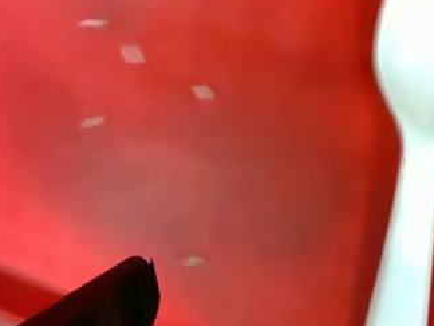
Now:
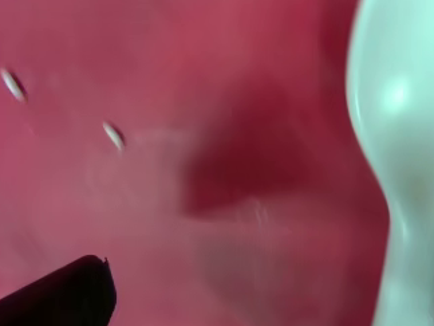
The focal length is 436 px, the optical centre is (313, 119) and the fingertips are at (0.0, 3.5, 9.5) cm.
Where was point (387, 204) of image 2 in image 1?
[400, 136]
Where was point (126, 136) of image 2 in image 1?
[217, 87]
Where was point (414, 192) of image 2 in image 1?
[418, 125]
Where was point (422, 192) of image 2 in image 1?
[424, 125]
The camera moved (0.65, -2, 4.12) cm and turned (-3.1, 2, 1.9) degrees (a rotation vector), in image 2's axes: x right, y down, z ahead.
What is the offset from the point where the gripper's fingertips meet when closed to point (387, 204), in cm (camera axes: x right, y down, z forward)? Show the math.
In image 1: (400, 136)
Lens distortion: small
Without the rotation = (400, 136) rotated by (3.1, -2, -1.9) degrees = (384, 110)
Shift in y = 110 - 204 = -94 px
Pixels from centre = 110 - 119 = -9 px
Depth = (focal length * move down - pixels from centre * move ahead) / shift = (436 * (-2) - (-9) * 4.12) / (-94) = (-872 - (-37.08)) / (-94) = -834.92 / (-94) = 8.9 cm
Right of the camera = (x - centre x) * depth / focal length = (387 - 313) * 8.9 / 436 = 1.5 cm
Down from the camera = (y - centre y) * depth / focal length = (204 - 119) * 8.9 / 436 = 1.7 cm
Offset = (right, down, depth) - fingertips = (1.5, 1.7, 8.9) - (0.0, 3.5, 9.5) = (1.5, -1.8, -0.6) cm
If I closed now, would that point be between the fingertips? no
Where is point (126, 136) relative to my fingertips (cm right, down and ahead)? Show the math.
In image 1: (217, 87)
Lens distortion: small
Without the rotation = (217, 87) rotated by (3.1, -2, -1.9) degrees = (199, 66)
Shift in x = 199 - 126 = 73 px
Pixels from centre = 199 - 313 = -114 px
Depth = (focal length * move right - pixels from centre * move ahead) / shift = (436 * 0.65 - (-114) * 4.12) / 73 = (283.4 - (-469.68)) / 73 = 753.08 / 73 = 10.3 cm
Right of the camera = (x - centre x) * depth / focal length = (126 - 313) * 10.3 / 436 = -4.4 cm
Down from the camera = (y - centre y) * depth / focal length = (136 - 119) * 10.3 / 436 = 0.4 cm
Offset = (right, down, depth) - fingertips = (-4.4, 0.4, 10.3) - (0.0, 3.5, 9.5) = (-4.4, -3.1, 0.8) cm
If I closed now, would that point be between the fingertips? no
